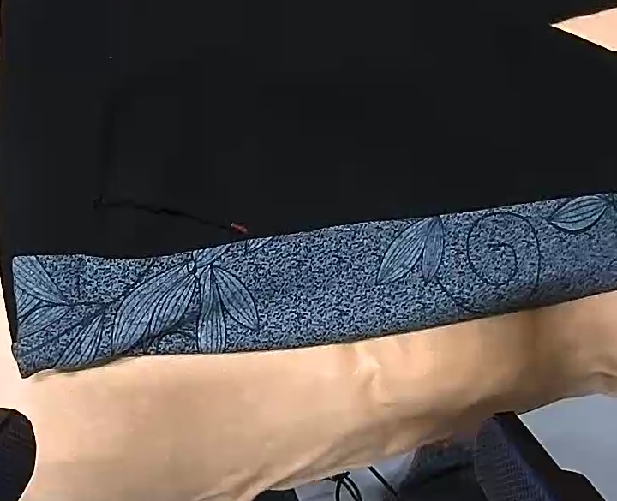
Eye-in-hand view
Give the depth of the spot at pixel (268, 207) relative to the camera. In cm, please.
28.6 cm

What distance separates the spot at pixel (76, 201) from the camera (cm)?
26.5 cm

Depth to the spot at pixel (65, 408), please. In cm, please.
27.9 cm

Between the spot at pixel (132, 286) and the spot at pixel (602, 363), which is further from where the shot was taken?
the spot at pixel (602, 363)

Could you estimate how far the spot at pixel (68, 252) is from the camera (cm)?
26.1 cm

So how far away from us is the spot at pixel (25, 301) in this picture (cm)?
25.0 cm

